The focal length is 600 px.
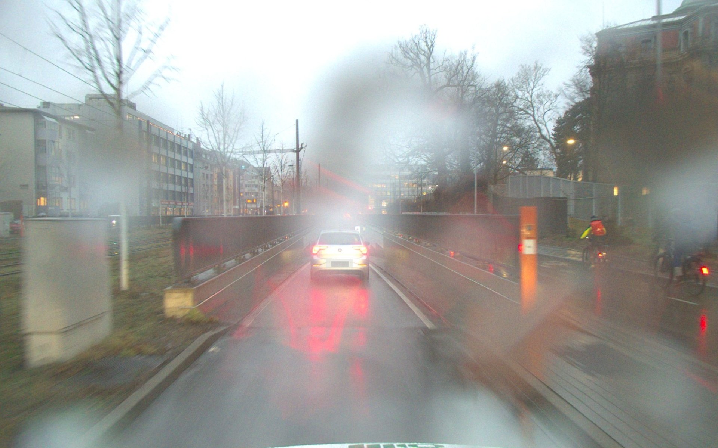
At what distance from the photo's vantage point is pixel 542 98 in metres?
59.4

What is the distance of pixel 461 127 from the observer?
67.1 m

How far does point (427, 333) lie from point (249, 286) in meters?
6.52

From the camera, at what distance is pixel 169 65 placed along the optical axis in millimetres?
10727

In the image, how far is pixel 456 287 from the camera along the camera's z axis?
14180 mm

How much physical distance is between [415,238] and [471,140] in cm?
4602

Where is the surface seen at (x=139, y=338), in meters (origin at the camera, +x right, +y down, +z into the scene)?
(-2.70, 1.35, 7.23)

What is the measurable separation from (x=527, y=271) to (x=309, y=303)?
8.71m

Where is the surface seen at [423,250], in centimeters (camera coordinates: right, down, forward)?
(193, 96, 2002)

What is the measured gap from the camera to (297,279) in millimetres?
16403

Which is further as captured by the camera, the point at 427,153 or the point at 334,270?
the point at 427,153

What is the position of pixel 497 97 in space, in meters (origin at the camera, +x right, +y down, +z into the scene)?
(13.26, -11.75, 60.37)

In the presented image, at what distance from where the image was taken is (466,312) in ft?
32.9

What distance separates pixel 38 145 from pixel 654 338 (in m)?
79.1

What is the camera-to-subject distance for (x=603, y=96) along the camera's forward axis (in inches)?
2003

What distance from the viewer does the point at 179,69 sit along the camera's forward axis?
1084 cm

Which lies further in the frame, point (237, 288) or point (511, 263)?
point (237, 288)

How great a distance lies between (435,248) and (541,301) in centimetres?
830

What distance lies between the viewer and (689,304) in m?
12.3

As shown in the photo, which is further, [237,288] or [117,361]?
[237,288]

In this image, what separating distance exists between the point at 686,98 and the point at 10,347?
68.1 m

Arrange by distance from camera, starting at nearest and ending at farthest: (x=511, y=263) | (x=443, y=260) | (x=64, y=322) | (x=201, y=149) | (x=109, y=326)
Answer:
(x=64, y=322)
(x=109, y=326)
(x=511, y=263)
(x=443, y=260)
(x=201, y=149)

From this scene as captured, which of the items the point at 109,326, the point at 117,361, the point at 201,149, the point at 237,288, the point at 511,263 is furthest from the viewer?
the point at 201,149
